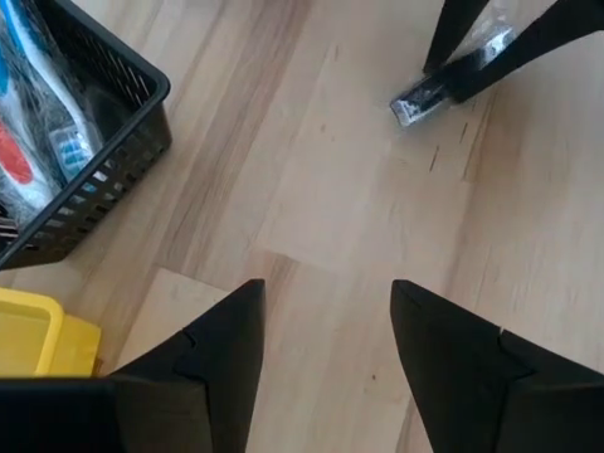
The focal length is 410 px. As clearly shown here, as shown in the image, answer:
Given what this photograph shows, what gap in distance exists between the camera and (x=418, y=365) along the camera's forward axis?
0.289 ft

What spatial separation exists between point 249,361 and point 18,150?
0.531 feet

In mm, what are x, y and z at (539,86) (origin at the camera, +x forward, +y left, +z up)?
(217, -125, 74)

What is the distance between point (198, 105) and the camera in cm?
22.4

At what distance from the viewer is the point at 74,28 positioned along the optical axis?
186 millimetres

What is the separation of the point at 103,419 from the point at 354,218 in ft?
0.579

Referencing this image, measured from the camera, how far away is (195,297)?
19.9 cm

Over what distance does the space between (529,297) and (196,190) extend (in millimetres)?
171

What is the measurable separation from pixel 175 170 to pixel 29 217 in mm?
71

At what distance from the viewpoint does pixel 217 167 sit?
0.215m

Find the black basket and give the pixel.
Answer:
[78,165]

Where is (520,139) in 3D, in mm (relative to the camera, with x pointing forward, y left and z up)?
(210, -112, 45)

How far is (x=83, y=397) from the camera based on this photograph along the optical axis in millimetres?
34

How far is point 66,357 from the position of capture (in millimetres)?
155

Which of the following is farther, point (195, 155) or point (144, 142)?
point (195, 155)

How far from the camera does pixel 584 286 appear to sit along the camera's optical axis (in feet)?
0.626

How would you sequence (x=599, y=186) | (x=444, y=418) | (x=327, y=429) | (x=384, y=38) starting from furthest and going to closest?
(x=384, y=38), (x=599, y=186), (x=327, y=429), (x=444, y=418)

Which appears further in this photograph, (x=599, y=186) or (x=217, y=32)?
(x=217, y=32)
